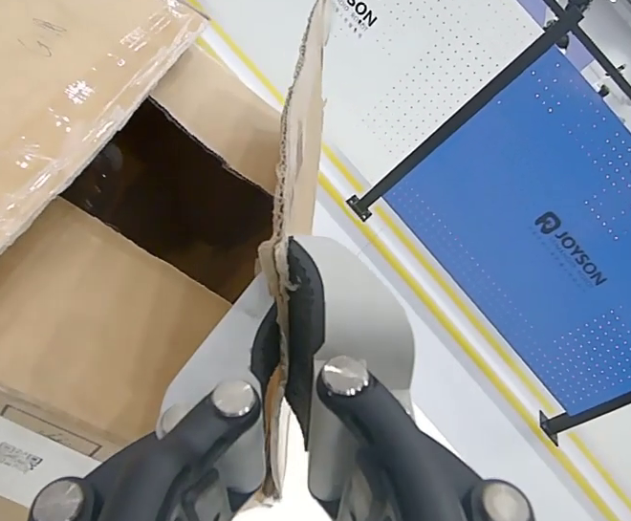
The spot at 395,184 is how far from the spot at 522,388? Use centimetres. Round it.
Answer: 118 centimetres
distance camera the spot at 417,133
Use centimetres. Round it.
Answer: 214 centimetres
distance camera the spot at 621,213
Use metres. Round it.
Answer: 1.94 metres
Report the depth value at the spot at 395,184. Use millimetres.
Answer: 2240 millimetres
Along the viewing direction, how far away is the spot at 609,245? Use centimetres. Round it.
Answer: 199 centimetres
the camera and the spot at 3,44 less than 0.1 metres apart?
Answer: no
